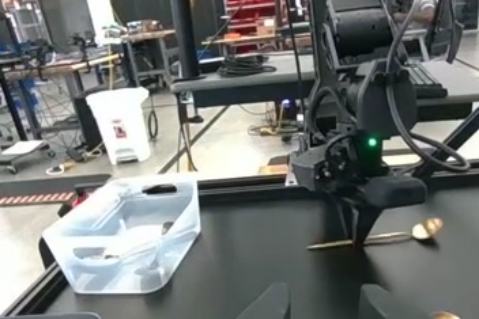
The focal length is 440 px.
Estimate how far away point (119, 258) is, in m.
0.496
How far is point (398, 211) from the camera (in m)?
0.640
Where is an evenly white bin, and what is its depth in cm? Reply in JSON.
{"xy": [116, 105], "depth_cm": 346.3}
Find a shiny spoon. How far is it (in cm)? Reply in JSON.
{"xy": [425, 230], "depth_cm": 57.9}
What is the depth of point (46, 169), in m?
3.819
